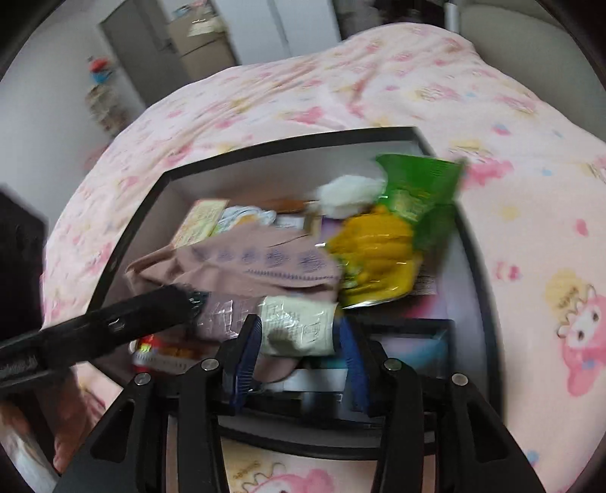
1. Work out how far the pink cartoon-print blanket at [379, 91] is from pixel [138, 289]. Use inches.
20.1 inches
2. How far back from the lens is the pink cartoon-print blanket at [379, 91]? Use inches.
14.2 inches
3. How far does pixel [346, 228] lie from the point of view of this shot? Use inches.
6.3 inches
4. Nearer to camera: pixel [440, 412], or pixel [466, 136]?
pixel [440, 412]
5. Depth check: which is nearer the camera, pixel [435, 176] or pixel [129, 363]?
pixel [435, 176]
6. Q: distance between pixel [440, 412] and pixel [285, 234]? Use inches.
6.0 inches
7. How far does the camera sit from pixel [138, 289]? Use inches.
7.1 inches
